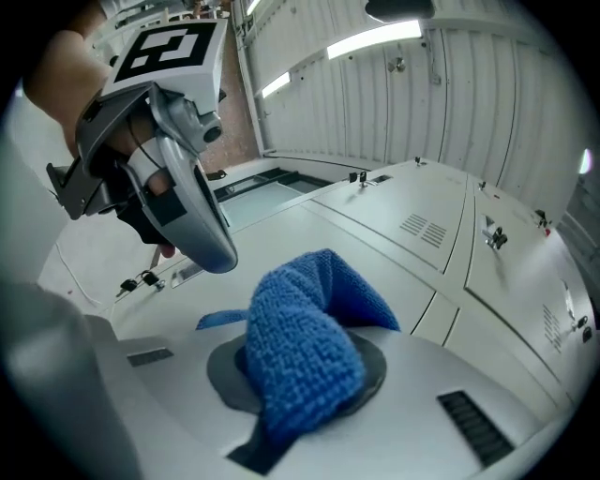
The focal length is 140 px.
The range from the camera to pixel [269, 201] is 246cm.
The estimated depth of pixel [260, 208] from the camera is 227cm.
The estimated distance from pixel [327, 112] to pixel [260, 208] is 215cm.
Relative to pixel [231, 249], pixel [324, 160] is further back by 244cm.
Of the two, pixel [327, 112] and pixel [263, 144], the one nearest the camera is pixel [327, 112].
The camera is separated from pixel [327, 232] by 20cm.
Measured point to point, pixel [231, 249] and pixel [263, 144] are 495cm apart.
